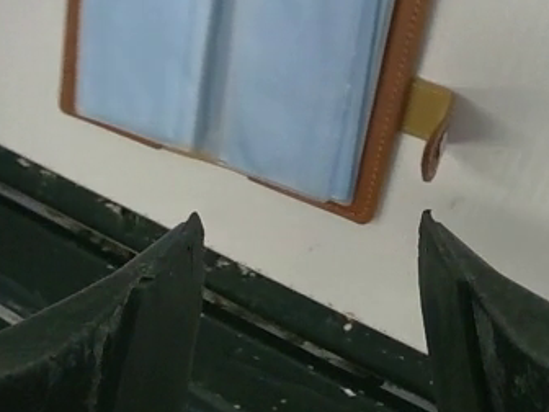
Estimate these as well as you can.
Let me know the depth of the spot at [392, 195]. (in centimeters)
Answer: 25.1 centimeters or so.
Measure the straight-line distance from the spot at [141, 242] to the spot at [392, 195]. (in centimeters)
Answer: It's about 13.8 centimeters.
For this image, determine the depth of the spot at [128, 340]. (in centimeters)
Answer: 9.7 centimeters from the camera.
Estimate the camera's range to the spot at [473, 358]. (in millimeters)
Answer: Approximately 90 millimeters.
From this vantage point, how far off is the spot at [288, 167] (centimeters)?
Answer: Estimated at 25.7 centimeters.
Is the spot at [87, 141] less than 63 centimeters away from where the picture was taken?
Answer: Yes.
